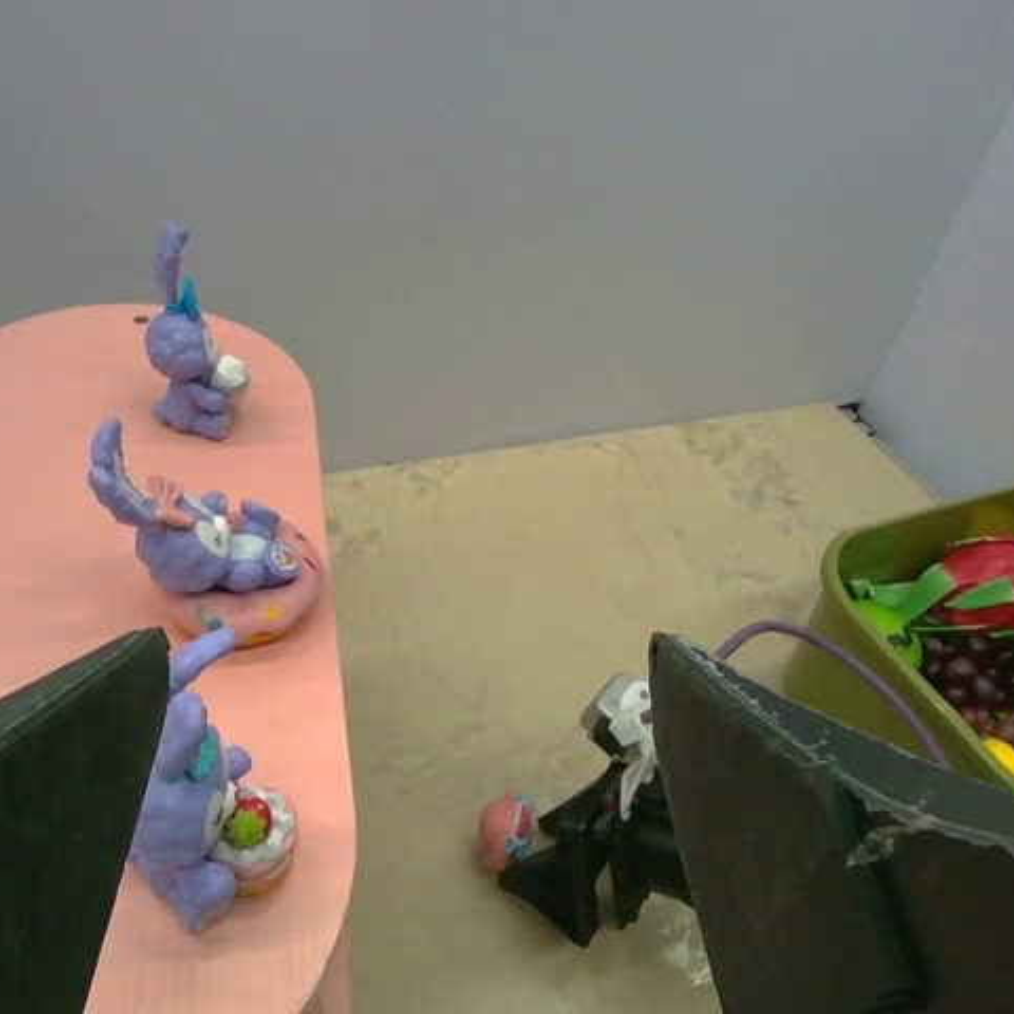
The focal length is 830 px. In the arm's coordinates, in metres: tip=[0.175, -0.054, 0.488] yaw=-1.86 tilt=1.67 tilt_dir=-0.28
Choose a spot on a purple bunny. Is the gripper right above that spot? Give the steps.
Purple bunny: pixel (193, 812)
Going straight down, the gripper lands at: (390, 933)
Error right in the image ≈ -0.050 m
Error up in the image ≈ 0.007 m
Image right, in the arm's axes = (cos(yaw), sin(yaw)) = (cos(-1.86), sin(-1.86)) = (-0.285, -0.958)
Image up, in the arm's axes = (-sin(yaw), cos(yaw)) = (0.958, -0.285)
Move = error right × image right + error up × image up = -0.050 × (-0.285, -0.958) + 0.007 × (0.958, -0.285) = (0.021, 0.046) m
Goal = tip + move = (0.175, -0.054) + (0.021, 0.046) = (0.196, -0.008) m
Distance to move = √(0.021² + 0.046²) = 0.051 m
Lined up (within 0.02 m)? 0.051 ≥ 0.02, so no
